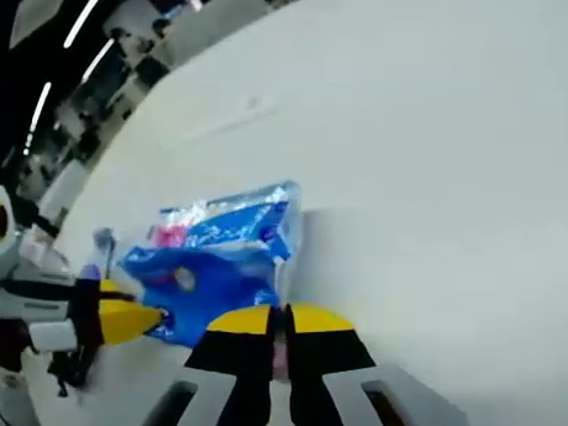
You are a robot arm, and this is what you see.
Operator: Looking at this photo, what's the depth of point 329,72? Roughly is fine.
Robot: about 259mm
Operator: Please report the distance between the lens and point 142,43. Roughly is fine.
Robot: about 2482mm
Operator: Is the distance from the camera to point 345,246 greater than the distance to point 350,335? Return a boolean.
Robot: true
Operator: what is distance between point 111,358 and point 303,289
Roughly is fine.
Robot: about 215mm
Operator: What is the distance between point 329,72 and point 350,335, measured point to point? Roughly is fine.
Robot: about 268mm
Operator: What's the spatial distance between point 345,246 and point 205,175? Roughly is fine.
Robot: about 178mm
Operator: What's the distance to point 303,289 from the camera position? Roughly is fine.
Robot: about 147mm
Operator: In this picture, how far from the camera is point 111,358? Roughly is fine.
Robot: about 190mm
